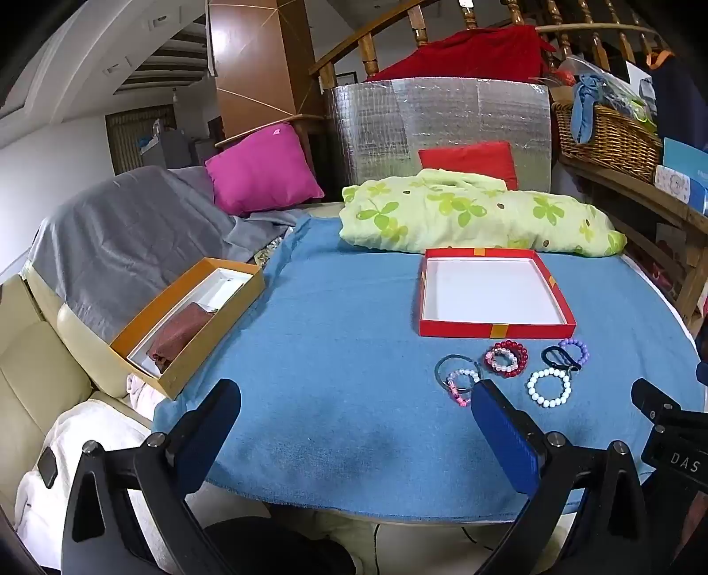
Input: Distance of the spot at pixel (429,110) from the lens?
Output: 91.4 centimetres.
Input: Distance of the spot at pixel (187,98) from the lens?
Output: 327.4 centimetres.
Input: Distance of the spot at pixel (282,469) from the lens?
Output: 28.3 centimetres.
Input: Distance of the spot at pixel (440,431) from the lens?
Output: 28.6 centimetres.
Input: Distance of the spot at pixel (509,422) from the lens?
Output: 7.4 centimetres.
